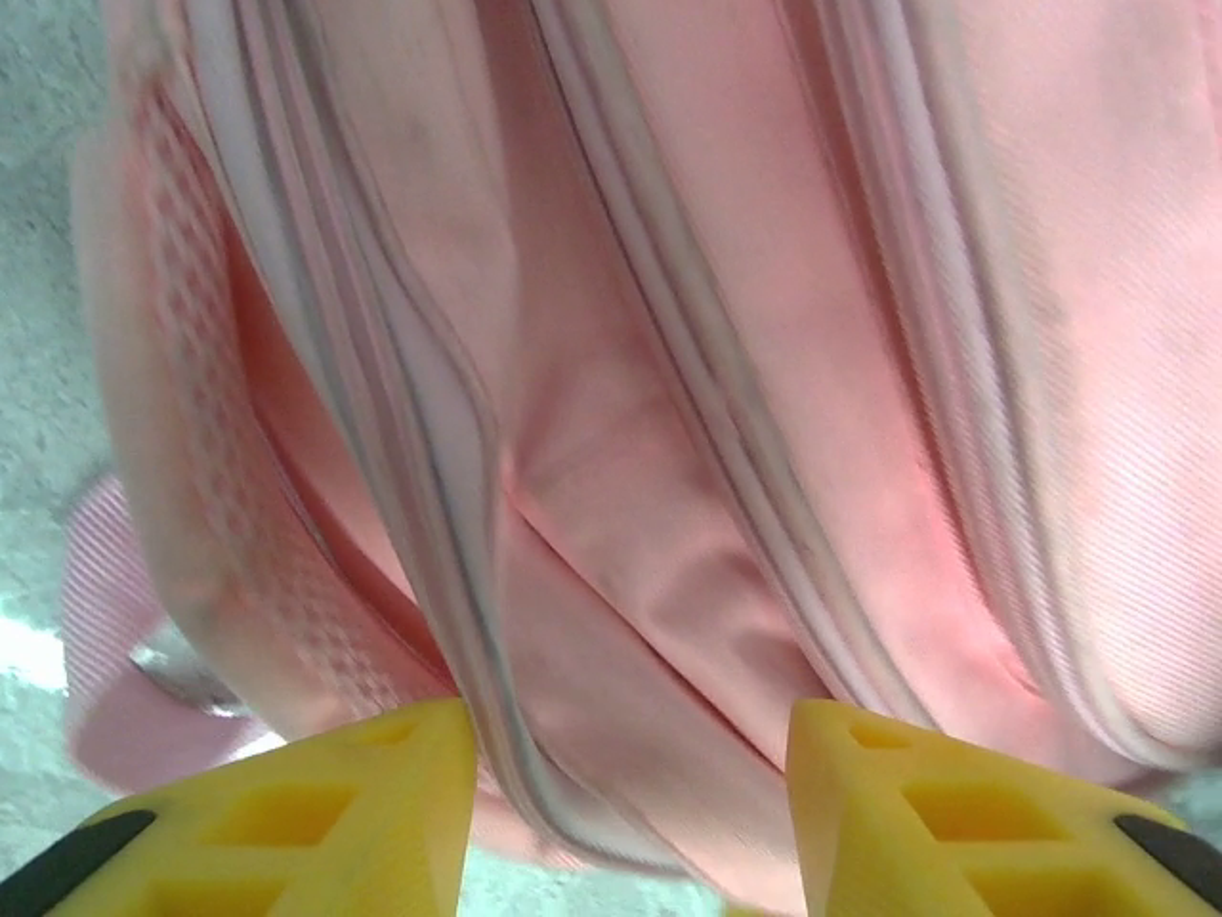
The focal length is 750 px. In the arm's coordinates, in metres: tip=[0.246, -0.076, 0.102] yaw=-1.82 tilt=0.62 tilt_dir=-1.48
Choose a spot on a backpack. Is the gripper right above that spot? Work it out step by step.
Backpack: at (652, 505)
Spot straight below the gripper: (536, 657)
Gap right in the picture ≈ 0.021 m
Gap up in the picture ≈ 0.020 m
Picture right, in the arm's axes = (cos(yaw), sin(yaw)) = (cos(-1.82), sin(-1.82)) = (-0.247, -0.969)
Picture up, in the arm's axes = (-sin(yaw), cos(yaw)) = (0.969, -0.247)
Move = gap right × picture right + gap up × picture up = 0.021 × (-0.247, -0.969) + 0.020 × (0.969, -0.247) = (0.014, -0.025) m
Goal = tip + move = (0.246, -0.076) + (0.014, -0.025) = (0.260, -0.101) m
Distance to move = √(0.014² + (-0.025)²) = 0.029 m
Lined up (within 0.02 m)? 0.029 ≥ 0.02, so no
